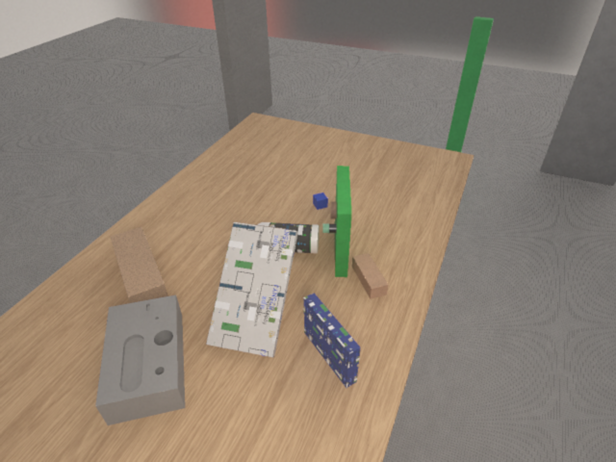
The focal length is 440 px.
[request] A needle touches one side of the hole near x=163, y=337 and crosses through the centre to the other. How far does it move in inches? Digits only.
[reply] 1.4
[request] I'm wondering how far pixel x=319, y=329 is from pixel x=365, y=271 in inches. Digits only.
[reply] 8.5
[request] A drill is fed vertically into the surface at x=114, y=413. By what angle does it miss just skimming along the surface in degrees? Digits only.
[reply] 0
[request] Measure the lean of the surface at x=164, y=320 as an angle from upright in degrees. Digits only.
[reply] 90
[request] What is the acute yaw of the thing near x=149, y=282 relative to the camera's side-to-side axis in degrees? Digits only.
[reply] 62
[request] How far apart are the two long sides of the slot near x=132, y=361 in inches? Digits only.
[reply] 1.4
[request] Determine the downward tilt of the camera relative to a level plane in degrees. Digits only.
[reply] 40
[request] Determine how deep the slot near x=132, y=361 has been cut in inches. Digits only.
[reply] 0.4
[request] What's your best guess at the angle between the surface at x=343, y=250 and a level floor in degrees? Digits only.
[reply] 90
